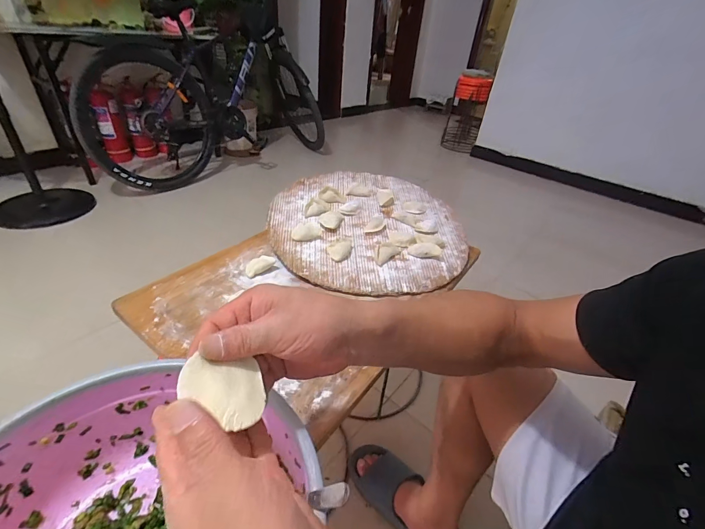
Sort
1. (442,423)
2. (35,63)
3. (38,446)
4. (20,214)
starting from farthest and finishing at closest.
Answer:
(35,63) → (20,214) → (442,423) → (38,446)

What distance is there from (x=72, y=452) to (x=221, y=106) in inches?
82.97

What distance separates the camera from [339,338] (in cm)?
26.8

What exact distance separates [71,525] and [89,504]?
0.018 metres

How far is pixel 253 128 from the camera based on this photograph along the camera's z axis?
2.368 metres

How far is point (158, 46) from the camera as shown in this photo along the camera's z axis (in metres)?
1.744

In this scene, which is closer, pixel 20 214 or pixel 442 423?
pixel 442 423

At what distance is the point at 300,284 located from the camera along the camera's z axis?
2.002 feet

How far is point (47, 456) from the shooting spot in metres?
0.316

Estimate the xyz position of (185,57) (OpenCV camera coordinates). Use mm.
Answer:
(-971, -1203, 1980)

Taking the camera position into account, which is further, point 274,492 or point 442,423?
point 442,423

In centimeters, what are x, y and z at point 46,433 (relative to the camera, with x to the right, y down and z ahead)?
(-28.1, 15.5, 31.2)

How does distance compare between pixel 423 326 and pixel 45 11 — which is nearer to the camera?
pixel 423 326

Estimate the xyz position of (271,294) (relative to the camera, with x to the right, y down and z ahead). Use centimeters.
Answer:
(-6.4, 2.4, 27.0)

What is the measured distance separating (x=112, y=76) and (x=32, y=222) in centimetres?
98.0

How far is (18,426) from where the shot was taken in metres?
0.292

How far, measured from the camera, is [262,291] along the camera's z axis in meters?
0.271

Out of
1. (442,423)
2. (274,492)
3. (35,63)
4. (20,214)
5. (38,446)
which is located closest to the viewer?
(274,492)

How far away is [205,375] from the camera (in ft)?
0.778

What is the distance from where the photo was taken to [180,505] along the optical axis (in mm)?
185

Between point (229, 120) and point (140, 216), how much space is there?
2.572 ft

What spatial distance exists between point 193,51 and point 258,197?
2.957ft

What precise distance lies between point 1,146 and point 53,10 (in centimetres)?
73.8
